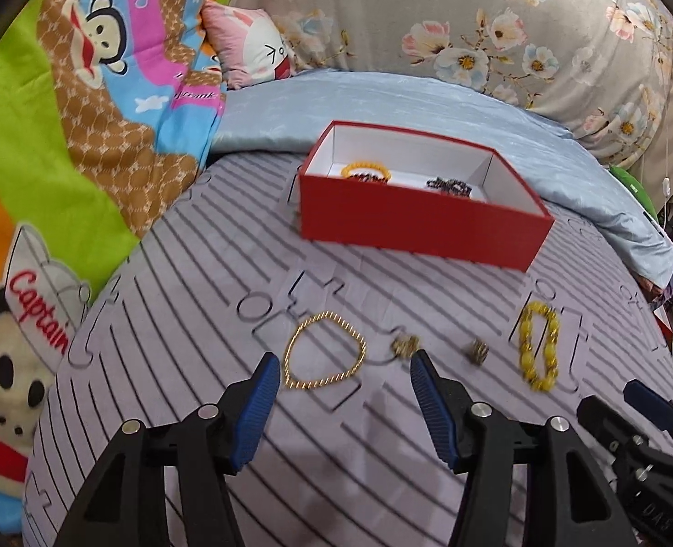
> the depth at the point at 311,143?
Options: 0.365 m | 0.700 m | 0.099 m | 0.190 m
0.365 m
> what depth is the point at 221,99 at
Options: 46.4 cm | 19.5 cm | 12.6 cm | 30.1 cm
46.4 cm
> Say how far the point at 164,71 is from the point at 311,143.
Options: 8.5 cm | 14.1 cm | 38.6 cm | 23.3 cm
38.6 cm
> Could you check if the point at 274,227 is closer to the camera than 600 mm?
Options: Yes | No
Yes
